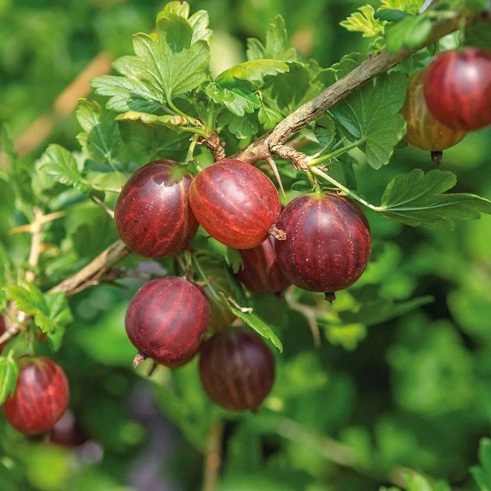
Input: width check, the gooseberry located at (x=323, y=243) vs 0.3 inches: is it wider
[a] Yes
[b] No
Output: a
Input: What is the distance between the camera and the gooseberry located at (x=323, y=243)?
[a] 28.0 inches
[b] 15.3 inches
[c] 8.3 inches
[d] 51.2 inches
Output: c
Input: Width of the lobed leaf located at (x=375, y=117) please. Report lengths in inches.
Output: 0.7 inches
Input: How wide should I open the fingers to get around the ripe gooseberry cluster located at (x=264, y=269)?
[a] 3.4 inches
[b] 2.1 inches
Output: b
